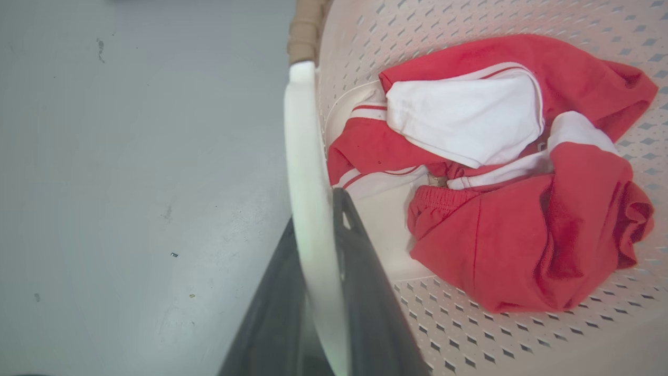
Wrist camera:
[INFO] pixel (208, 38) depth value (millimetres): 433
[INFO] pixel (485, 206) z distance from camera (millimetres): 248
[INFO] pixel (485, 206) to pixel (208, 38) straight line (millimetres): 494
